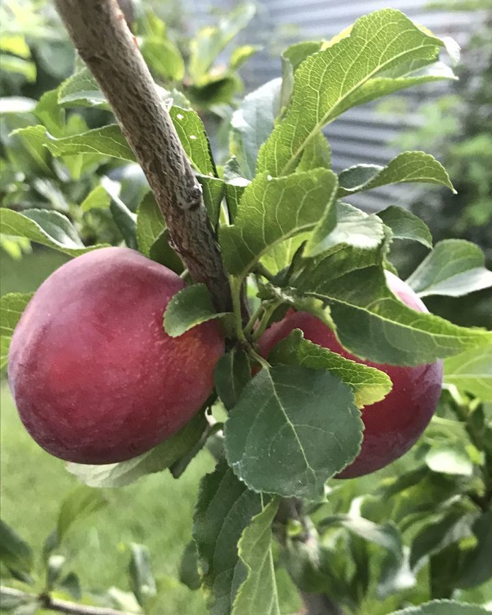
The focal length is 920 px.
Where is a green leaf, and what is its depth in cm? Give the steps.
Location: (343, 81)
Edge pixels: (258, 159), (408, 20)
Apparent size = sqrt((408 - 258)^2 + (159 - 20)^2) = 205 px
True size ≈ 5.0 cm
Distance from the camera = focal length * true size / apparent size = 920 * 5.0 / 205 = 22.4 cm
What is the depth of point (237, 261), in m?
0.24
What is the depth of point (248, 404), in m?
0.23
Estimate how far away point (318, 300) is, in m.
0.23
